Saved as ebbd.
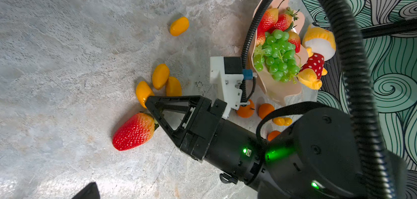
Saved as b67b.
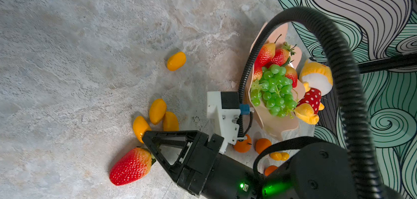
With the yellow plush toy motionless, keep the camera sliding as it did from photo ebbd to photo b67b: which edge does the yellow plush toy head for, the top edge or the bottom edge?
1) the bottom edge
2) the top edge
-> 1) the bottom edge
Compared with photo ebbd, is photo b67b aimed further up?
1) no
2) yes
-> 2) yes
